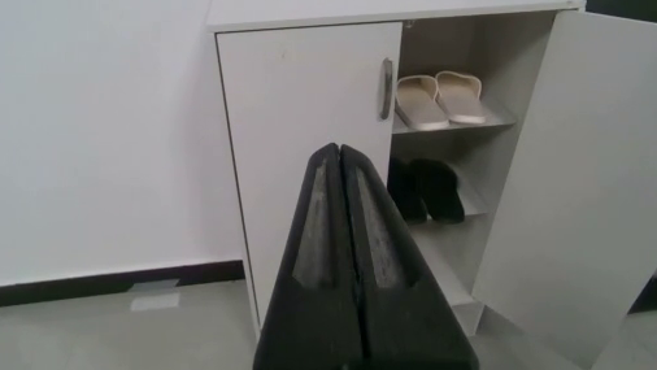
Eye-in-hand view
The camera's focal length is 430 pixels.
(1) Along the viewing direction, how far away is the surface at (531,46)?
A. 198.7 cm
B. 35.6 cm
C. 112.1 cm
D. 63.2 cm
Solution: D
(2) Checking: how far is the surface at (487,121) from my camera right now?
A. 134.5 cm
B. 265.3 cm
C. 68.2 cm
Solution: C
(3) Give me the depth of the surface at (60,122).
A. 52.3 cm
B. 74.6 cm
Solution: B
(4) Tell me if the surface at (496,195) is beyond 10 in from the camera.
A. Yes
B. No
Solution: A
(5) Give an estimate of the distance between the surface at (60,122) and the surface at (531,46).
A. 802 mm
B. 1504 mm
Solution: A
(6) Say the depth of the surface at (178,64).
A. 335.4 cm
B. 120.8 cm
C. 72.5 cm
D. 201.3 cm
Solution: C
